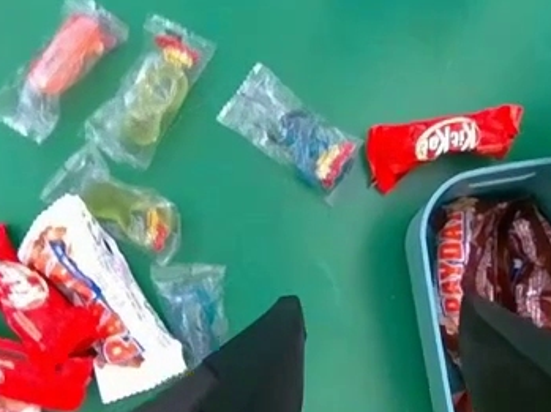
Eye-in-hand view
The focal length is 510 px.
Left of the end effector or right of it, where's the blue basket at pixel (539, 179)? right
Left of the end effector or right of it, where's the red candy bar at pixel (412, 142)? right
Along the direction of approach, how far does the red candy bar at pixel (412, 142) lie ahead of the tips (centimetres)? 17.1 centimetres
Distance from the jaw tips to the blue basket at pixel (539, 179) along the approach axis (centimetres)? 15.5 centimetres
